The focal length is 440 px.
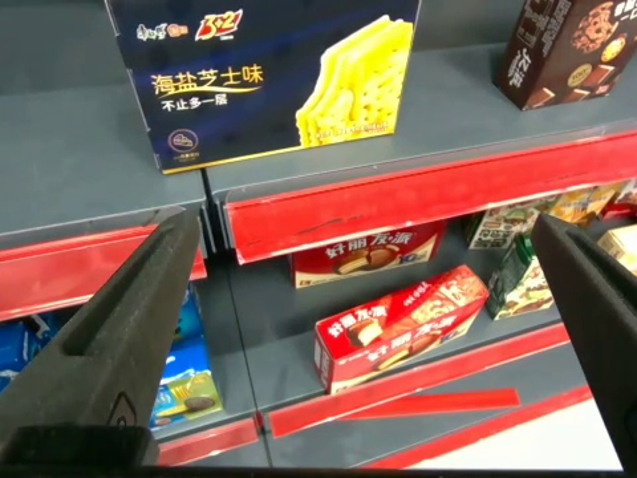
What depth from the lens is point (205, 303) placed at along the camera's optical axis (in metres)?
0.700

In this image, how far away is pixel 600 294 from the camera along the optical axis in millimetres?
86

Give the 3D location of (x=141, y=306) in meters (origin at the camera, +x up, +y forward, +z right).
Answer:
(-0.013, 0.084, -0.034)

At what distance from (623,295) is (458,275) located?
1.891 ft

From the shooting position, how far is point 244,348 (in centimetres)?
65.7

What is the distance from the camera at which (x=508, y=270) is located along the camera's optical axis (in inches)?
26.35

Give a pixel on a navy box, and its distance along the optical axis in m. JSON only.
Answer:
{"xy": [267, 80], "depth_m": 0.262}

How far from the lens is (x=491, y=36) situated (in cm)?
42.9

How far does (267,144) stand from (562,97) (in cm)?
23.7

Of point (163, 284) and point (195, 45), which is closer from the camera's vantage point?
point (163, 284)

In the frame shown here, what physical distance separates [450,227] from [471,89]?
0.476 meters

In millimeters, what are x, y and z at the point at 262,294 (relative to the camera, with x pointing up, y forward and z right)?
(-89, 713, -91)

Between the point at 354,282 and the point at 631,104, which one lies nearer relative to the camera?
the point at 631,104

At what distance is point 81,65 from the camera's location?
0.365 m

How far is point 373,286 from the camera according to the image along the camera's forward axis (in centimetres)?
72.9

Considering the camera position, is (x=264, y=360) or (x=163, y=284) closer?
(x=163, y=284)

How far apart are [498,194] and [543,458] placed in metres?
0.885

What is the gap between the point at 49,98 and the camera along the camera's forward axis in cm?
33.5
